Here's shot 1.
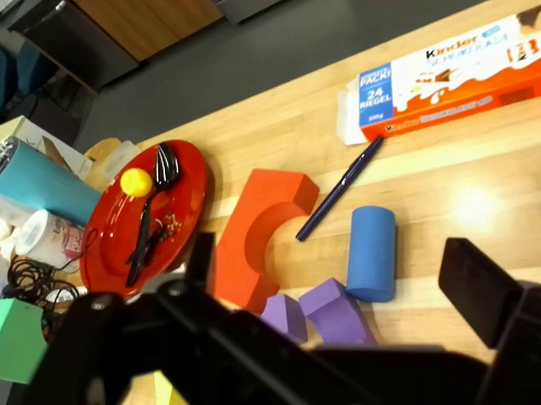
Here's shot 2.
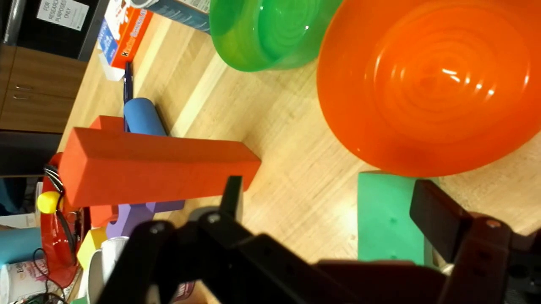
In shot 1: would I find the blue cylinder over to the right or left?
Right.
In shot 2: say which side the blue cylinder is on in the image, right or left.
Left.
